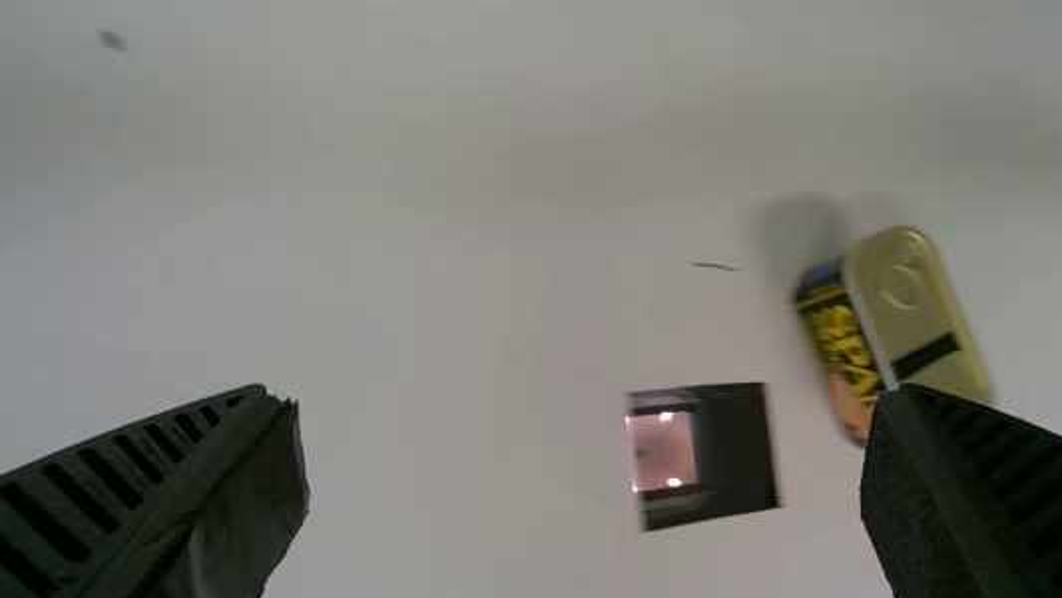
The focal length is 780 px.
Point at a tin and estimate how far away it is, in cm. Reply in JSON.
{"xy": [917, 327], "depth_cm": 34.5}
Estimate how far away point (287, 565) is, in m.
0.28
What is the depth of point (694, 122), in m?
0.38
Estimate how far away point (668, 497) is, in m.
0.34
